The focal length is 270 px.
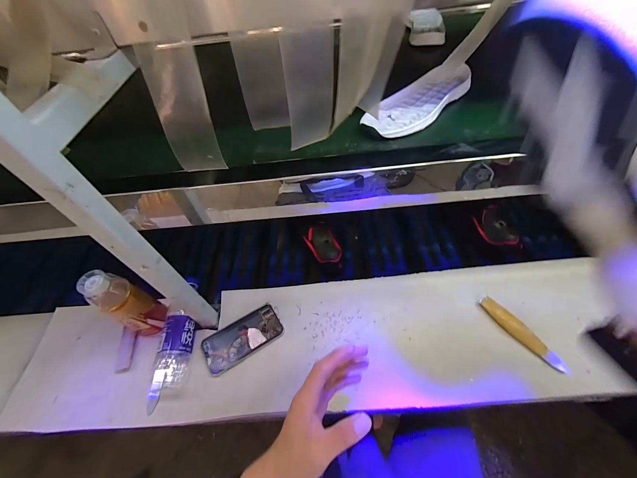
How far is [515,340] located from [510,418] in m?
0.769

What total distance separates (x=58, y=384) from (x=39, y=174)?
537mm

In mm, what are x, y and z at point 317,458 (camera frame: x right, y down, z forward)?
(-1, 233, 285)

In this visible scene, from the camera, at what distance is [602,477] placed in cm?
91.8

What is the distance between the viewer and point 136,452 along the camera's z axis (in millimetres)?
1053

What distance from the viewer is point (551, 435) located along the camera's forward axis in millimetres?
953

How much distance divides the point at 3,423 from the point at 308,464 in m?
0.660

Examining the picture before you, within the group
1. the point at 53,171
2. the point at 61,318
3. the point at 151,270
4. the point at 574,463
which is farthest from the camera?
the point at 574,463

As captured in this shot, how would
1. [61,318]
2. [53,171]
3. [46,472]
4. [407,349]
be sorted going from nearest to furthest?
[53,171]
[407,349]
[61,318]
[46,472]

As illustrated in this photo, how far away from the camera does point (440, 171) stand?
1349 mm

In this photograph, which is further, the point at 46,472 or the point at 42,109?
the point at 46,472

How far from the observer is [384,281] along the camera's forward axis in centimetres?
61.3

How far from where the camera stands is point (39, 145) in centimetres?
25.0

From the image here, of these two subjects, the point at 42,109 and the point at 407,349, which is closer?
the point at 42,109

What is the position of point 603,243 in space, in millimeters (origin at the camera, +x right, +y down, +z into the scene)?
(249, 4, 234)

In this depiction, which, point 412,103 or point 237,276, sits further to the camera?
point 237,276

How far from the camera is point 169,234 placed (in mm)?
807

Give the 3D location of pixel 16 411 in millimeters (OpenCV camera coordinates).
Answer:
(-599, 343, 533)

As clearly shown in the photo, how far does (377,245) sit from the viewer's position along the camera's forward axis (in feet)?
2.535

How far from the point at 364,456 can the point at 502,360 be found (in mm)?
342

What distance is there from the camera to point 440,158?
0.401m

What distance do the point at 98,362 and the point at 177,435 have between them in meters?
0.732

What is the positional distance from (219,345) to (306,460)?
1.083 feet
